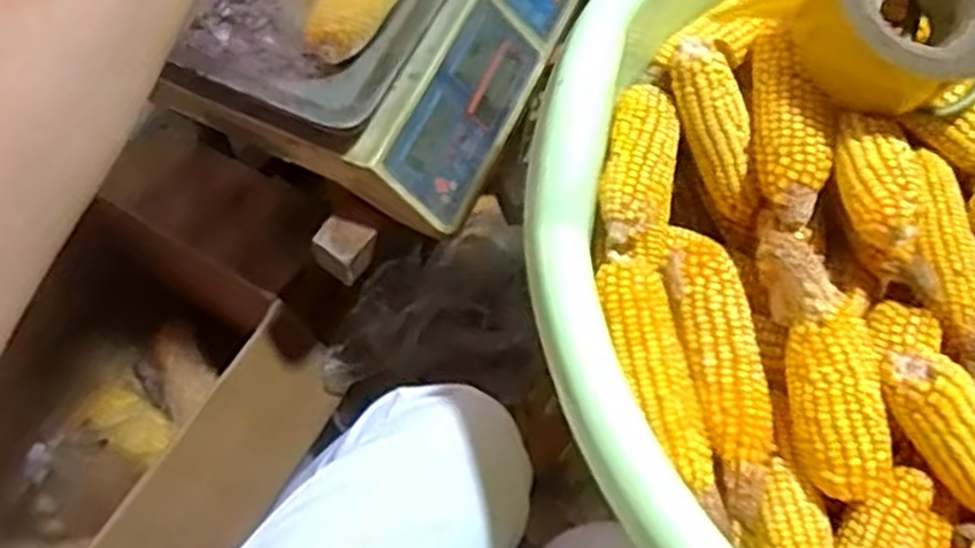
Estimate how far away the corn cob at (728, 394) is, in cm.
50.8
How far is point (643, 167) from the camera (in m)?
0.53
